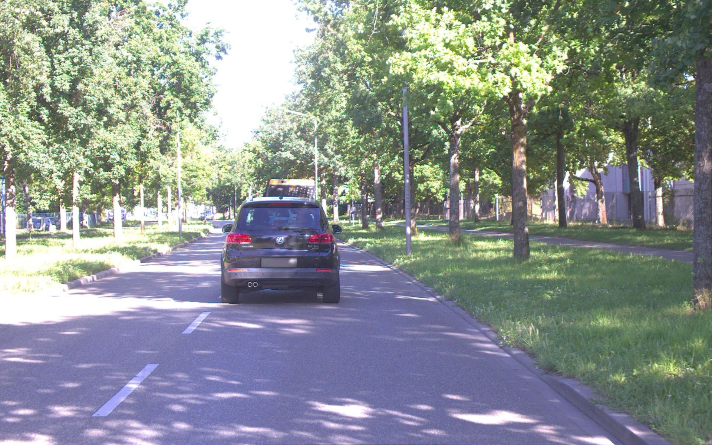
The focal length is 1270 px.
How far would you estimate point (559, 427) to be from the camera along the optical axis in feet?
29.2

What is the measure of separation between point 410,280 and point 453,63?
479cm

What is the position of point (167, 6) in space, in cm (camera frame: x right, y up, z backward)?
(-834, 942, -5701)

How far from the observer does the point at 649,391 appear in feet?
30.6

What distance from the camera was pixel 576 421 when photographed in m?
9.12

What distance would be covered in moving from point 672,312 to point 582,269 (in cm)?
1062

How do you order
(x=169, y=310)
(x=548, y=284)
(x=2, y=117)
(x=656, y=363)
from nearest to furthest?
(x=656, y=363) → (x=169, y=310) → (x=548, y=284) → (x=2, y=117)

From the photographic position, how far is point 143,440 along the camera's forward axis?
835cm

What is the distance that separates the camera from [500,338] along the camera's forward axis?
14.6m

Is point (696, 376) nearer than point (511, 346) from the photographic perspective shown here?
Yes

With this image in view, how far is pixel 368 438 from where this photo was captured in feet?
27.7

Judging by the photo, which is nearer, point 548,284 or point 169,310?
point 169,310

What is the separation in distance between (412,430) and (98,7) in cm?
2600

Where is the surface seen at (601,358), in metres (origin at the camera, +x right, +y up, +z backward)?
(2.15, -1.22, -11.06)

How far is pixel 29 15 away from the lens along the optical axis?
75.8ft

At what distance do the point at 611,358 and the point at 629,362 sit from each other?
166mm

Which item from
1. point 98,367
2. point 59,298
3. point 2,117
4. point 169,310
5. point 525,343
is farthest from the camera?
point 2,117

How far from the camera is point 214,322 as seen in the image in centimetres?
1676

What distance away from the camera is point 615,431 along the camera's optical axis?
8.62m

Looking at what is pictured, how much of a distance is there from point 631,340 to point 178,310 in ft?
27.6

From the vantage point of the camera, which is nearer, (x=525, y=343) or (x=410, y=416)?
(x=410, y=416)

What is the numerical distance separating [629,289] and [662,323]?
6075 millimetres

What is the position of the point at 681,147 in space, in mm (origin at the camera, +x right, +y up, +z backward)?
(13098, 2799, -50753)
